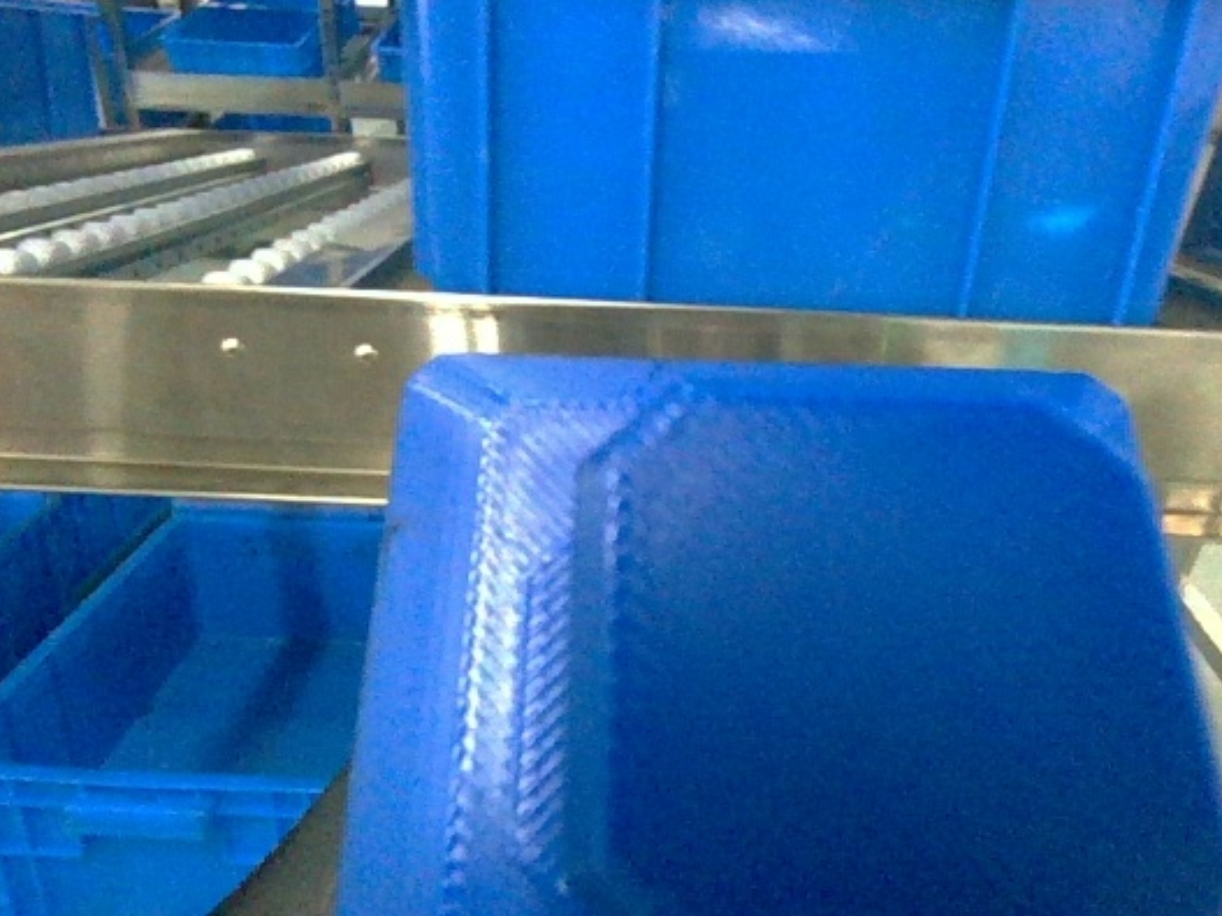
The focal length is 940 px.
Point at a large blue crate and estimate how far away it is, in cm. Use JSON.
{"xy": [808, 93], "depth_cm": 36.2}
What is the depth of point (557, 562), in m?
0.070
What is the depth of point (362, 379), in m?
0.404
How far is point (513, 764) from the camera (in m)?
0.065
